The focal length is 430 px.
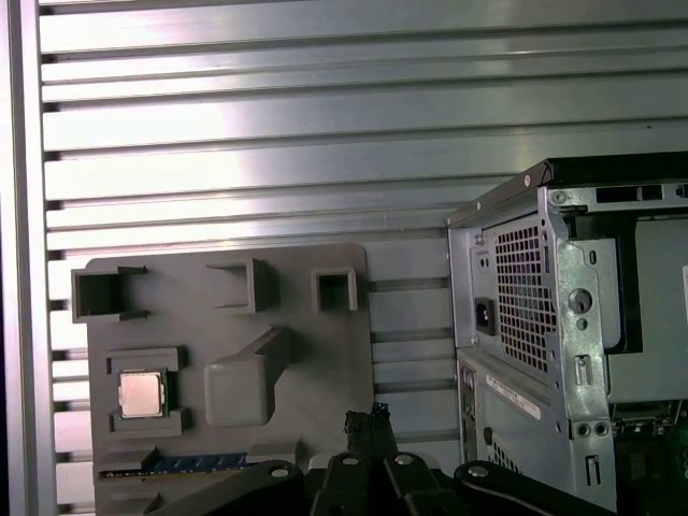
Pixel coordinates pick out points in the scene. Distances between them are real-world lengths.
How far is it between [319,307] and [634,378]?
18.2cm

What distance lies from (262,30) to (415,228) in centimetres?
20.3

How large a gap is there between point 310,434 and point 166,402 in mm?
111

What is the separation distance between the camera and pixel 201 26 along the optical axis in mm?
342

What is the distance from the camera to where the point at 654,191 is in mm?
169

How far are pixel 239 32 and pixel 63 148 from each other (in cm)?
17.0

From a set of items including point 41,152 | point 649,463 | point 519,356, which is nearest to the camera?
point 519,356

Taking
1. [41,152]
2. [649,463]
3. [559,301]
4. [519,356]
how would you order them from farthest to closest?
[41,152] > [649,463] > [519,356] > [559,301]

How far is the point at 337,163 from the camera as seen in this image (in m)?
0.339

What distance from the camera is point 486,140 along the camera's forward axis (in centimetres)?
34.0

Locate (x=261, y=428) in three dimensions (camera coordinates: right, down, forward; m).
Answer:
(-0.064, 0.127, 0.326)

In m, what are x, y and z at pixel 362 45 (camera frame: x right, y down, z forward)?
(0.015, -0.176, 0.343)

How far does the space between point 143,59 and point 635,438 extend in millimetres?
483

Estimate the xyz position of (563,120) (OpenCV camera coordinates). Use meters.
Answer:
(0.178, -0.115, 0.341)

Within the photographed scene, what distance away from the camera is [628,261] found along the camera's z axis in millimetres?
167

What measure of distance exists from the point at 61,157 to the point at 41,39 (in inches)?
3.85

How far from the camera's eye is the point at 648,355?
17.7 cm

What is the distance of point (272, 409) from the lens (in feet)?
0.656

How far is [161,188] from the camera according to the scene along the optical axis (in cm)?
33.9

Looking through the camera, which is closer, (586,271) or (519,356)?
(586,271)

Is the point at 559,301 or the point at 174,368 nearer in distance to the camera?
the point at 559,301

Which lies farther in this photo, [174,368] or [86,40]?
[86,40]

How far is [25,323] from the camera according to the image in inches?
13.23
